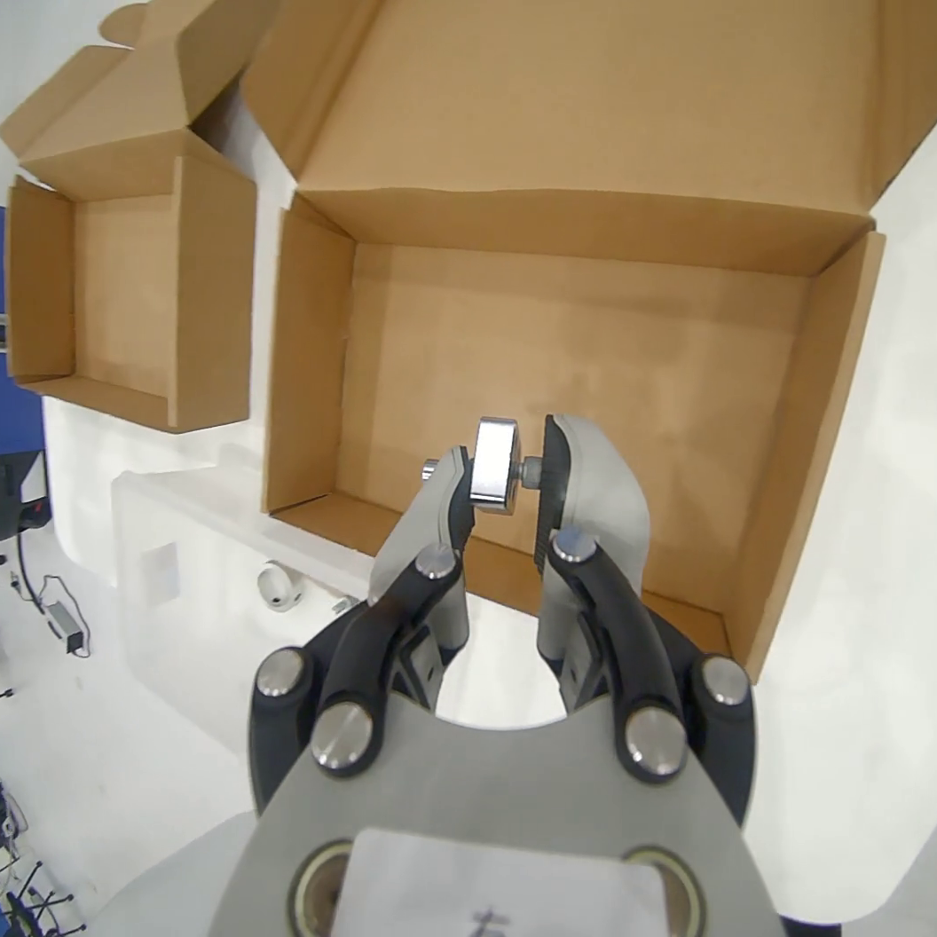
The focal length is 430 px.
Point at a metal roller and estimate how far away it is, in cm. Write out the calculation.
Location: (492, 475)
Edge pixels: (502, 513), (512, 420)
Size in pixels = sqrt((512 - 502)^2 + (513 - 420)^2) = 94 px
Real size: about 2.7 cm
Distance from the camera = focal length * real size / size in pixels = 430 * 2.7 / 94 = 12.4 cm
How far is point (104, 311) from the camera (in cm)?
45.0
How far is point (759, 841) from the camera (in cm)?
27.6
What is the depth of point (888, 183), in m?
0.154
